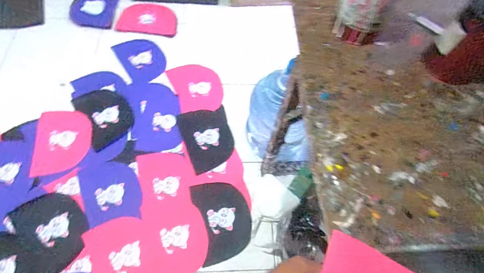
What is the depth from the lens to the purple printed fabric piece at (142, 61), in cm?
135.0
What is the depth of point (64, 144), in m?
1.109
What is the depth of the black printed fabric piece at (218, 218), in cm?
102.6
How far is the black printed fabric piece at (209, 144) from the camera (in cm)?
117.6
